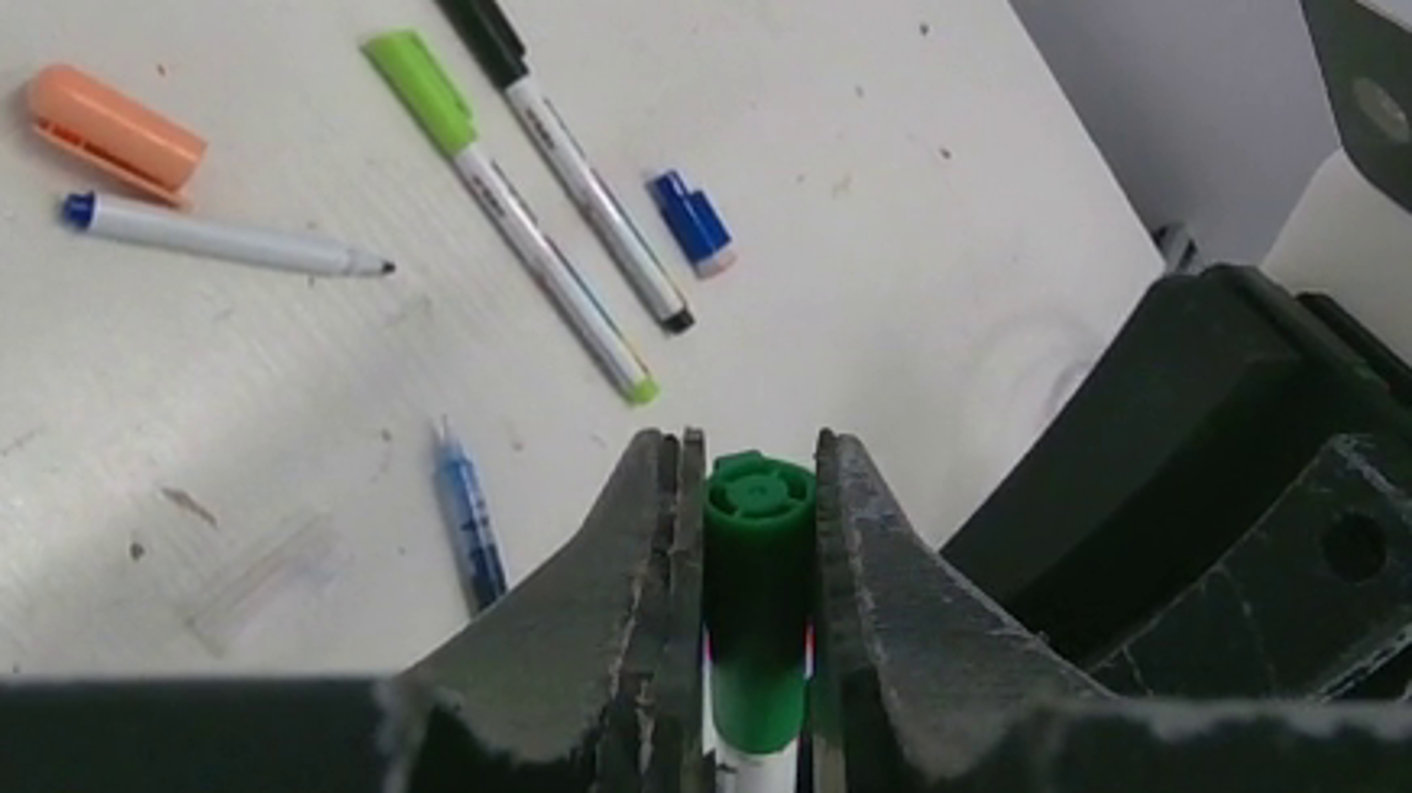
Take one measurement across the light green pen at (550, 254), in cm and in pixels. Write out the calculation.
Real size ≈ 14.0 cm
Edge pixels: (384, 34), (657, 396)
Size in the image = √((657 - 384)² + (396 - 34)²) = 453 px
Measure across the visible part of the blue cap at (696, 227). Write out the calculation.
Real size ≈ 3.9 cm
Edge pixels: (665, 174), (721, 268)
Size in the image = √((721 - 665)² + (268 - 174)²) = 109 px
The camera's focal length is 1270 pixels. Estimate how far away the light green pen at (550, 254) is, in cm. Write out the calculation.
Depth = focal length × real size / size in the image = 1270 × 14.0 / 453 = 39.2 cm
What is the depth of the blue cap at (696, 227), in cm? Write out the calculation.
Depth = focal length × real size / size in the image = 1270 × 3.9 / 109 = 45.4 cm
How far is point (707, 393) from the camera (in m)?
0.442
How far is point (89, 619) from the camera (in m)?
0.291
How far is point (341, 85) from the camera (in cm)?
37.6
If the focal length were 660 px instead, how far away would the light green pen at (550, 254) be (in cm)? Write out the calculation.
Depth = focal length × real size / size in the image = 660 × 14.0 / 453 = 20.4 cm
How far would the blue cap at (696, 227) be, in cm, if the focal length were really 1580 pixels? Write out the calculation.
Depth = focal length × real size / size in the image = 1580 × 3.9 / 109 = 56.5 cm
